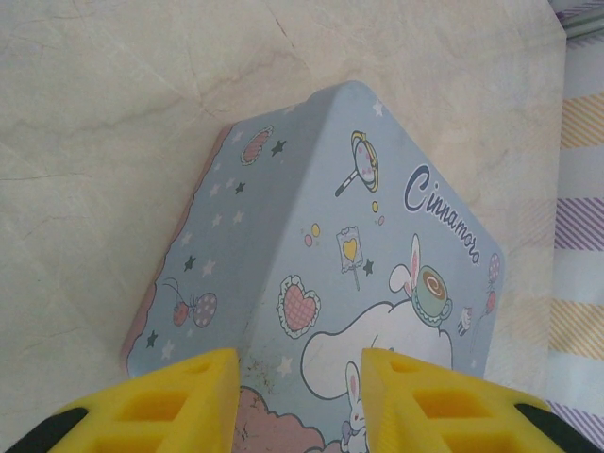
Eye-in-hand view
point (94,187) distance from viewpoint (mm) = 139
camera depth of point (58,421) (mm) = 60
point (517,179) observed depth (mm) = 464
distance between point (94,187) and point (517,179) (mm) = 484
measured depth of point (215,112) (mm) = 172
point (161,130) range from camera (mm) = 155
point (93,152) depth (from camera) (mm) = 138
